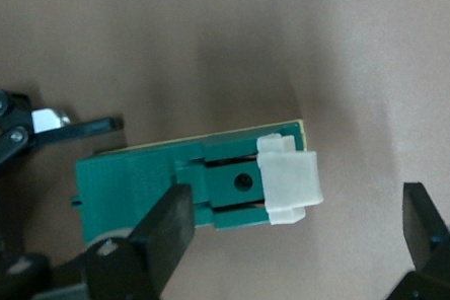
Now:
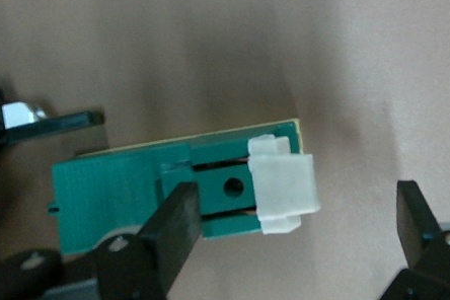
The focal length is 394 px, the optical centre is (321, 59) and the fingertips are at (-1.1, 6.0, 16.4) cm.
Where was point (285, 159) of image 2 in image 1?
[291, 156]
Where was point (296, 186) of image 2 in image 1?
[301, 180]
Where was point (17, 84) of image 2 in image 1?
[42, 90]
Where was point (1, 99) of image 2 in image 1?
[29, 106]
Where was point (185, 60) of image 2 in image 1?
[196, 64]
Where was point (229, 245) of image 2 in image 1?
[239, 236]
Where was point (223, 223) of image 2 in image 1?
[233, 215]
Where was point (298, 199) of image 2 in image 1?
[303, 192]
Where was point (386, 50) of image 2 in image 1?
[385, 55]
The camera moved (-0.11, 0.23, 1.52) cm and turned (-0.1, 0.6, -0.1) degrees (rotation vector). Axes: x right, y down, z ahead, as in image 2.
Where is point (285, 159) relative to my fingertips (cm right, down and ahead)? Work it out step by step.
Match in image 1: (291, 156)
Lens distortion: small
With the camera's turn undone = (291, 156) rotated by (0.1, -0.6, 0.1) degrees = (287, 155)
Parallax in y = 155 - 159 = -4 px, too small to triangulate
Estimated depth ≈ 15.9 cm
Right of the camera = (x - centre x) × depth / focal length = (285 - 321) × 15.9 / 394 = -1.5 cm
Down from the camera = (y - centre y) × depth / focal length = (159 - 59) × 15.9 / 394 = 4.0 cm
Offset = (right, down, depth) - fingertips = (-1.5, 4.0, 15.9) - (-1.1, 6.0, 16.4) = (-0.4, -2.0, -0.5) cm
Would closing now pinch that exact spot? no
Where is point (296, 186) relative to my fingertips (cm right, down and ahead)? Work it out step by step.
Match in image 1: (301, 180)
Lens distortion: small
With the camera's turn undone = (301, 180) rotated by (0.1, -0.6, 0.1) degrees = (297, 179)
Parallax in y = 179 - 186 = -7 px, too small to triangulate
Estimated depth ≈ 15.8 cm
Right of the camera = (x - centre x) × depth / focal length = (296 - 321) × 15.8 / 394 = -1.0 cm
Down from the camera = (y - centre y) × depth / focal length = (186 - 59) × 15.8 / 394 = 5.1 cm
Offset = (right, down, depth) - fingertips = (-1.0, 5.1, 15.8) - (-1.1, 6.0, 16.4) = (0.1, -0.9, -0.6) cm
Would closing now pinch that exact spot? yes
